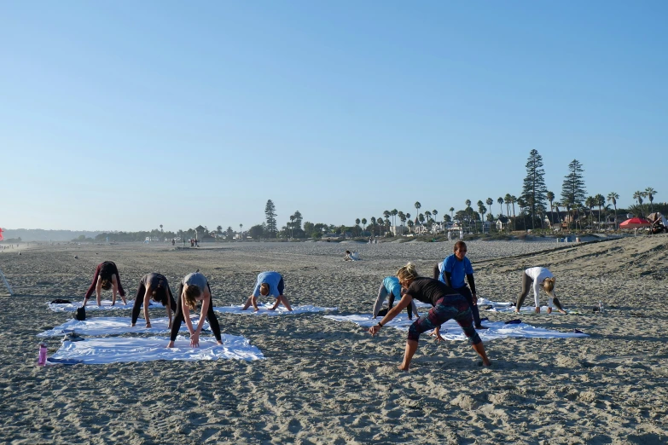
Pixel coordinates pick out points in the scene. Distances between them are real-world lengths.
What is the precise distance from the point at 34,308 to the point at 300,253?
3802cm

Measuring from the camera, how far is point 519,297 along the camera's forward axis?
35.2ft

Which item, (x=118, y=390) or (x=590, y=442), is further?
(x=118, y=390)

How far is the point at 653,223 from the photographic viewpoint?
2681cm

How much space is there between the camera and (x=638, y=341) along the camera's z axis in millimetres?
7816

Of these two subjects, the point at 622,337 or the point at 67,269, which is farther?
the point at 67,269

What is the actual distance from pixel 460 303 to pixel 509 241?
58.4 meters

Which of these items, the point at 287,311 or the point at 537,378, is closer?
the point at 537,378

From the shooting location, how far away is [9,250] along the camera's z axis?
7175 cm

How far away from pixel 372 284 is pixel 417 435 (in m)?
13.6

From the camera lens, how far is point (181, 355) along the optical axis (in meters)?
7.07

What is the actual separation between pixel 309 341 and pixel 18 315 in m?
6.49

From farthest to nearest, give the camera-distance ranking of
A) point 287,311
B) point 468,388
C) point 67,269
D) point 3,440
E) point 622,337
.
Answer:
point 67,269 > point 287,311 > point 622,337 > point 468,388 > point 3,440

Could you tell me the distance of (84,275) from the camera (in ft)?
70.4

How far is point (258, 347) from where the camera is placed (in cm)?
772

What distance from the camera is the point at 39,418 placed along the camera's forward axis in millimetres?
4609

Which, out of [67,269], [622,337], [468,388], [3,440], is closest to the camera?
[3,440]

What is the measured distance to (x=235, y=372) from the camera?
20.8ft

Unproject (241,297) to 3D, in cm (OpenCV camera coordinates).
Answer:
(-254, 206, 1409)

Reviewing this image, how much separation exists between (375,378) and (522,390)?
5.25 feet

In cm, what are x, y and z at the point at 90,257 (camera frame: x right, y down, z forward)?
(-1891, 275, 4016)

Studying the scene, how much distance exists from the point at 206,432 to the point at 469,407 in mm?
2459

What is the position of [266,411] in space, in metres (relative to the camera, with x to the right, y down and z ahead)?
(-0.64, 1.80, 4.91)
